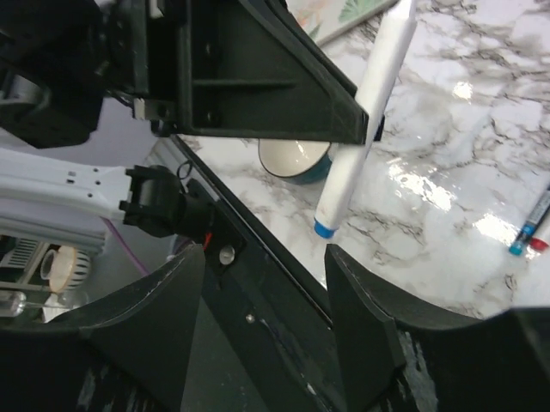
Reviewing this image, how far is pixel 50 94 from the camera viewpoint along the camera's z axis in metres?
0.214

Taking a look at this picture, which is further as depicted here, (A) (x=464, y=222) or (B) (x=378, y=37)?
(A) (x=464, y=222)

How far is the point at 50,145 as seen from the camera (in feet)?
0.853

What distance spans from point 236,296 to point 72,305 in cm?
51.7

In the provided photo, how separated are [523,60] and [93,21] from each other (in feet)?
1.233

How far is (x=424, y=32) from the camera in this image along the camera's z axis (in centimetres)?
40.7

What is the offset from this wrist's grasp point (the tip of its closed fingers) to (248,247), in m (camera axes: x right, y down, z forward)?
(-0.035, 0.038, 0.337)

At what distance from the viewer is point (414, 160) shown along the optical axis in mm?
369

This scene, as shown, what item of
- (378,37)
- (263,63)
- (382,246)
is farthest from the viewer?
(382,246)

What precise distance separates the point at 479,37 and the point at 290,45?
33.7cm

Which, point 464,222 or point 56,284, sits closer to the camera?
point 464,222

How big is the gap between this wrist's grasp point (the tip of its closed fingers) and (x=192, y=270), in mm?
35

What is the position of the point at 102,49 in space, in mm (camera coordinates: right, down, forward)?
(-97, -88, 186)

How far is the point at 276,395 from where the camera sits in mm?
390

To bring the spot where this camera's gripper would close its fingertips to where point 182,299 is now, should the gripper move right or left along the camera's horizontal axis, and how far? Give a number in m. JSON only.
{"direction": "left", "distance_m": 0.025}

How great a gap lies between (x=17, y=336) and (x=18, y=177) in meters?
0.434

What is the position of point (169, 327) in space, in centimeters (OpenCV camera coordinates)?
(-3.2, 3.5, 9.9)

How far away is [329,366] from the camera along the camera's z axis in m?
0.362

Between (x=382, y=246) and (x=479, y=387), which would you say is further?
(x=382, y=246)

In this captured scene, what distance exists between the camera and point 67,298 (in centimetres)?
78.4

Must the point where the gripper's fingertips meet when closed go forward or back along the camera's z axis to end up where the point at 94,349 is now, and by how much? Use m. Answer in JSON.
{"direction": "back", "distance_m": 0.090}

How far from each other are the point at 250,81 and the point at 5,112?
0.191 metres

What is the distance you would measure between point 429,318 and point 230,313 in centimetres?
43.0

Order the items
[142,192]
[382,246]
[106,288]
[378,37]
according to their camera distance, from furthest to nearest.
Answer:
[106,288] → [142,192] → [382,246] → [378,37]

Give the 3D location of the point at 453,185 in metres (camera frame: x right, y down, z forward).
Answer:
(0.177, -0.022, 0.337)

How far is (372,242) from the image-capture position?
1.222 ft

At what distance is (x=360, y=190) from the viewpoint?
40.0 cm
